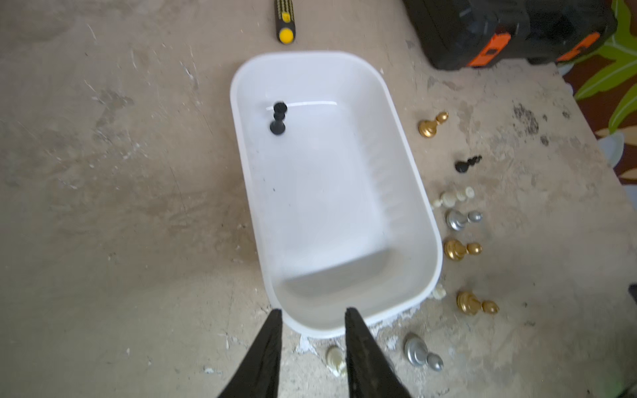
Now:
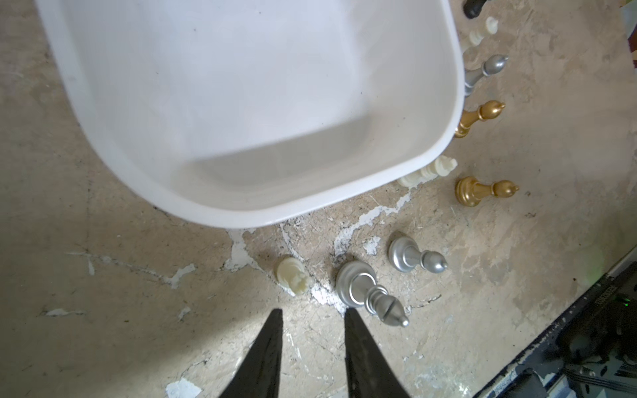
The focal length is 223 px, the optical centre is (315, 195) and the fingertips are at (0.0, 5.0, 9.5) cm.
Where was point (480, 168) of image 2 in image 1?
[477, 283]
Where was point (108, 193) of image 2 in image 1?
[240, 299]
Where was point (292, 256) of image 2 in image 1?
[337, 346]
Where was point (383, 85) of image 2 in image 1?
[397, 231]
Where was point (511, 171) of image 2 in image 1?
[506, 285]
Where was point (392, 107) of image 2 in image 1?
[403, 247]
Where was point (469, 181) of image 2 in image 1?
[467, 295]
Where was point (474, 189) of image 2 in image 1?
[470, 303]
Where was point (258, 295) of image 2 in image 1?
[314, 372]
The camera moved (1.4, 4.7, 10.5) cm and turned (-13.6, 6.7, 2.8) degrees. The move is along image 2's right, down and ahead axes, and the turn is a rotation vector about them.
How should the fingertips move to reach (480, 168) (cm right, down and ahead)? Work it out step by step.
Same point in image 1: (477, 283)
Lens distortion: small, but non-square pixels can throw off triangulation
Depth by eye: about 21.4 cm
Right of the camera: about 15.8 cm
Down from the camera: about -2.4 cm
From the fingertips = (right, down, depth) - fingertips = (15.8, -2.4, 21.4) - (0.0, 5.0, 9.5) = (15.8, -7.4, 11.9) cm
Between the fingers? no
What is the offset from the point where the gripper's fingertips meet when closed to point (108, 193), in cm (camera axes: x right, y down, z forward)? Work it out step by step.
Same point in image 1: (240, 299)
Lens distortion: small
Without the rotation = (240, 299) rotated by (13.6, -6.7, -2.8) degrees = (221, 247)
Parallax in x = 221 - 108 = 113 px
Pixels from centre = 221 - 315 = -94 px
Depth = (focal length * move right - pixels from centre * move ahead) / parallax = (223 * 1.4 - (-94) * 10.5) / 113 = (312.2 - (-987)) / 113 = 1299.2 / 113 = 11.5 cm
Right of the camera = (x - centre x) * depth / focal length = (108 - 315) * 11.5 / 223 = -10.7 cm
Down from the camera = (y - centre y) * depth / focal length = (193 - 195) * 11.5 / 223 = -0.1 cm
From the fingertips = (right, down, depth) - fingertips = (-10.7, -0.1, 11.5) - (0.0, 5.0, 9.5) = (-10.7, -5.1, 2.0) cm
Between the fingers? no
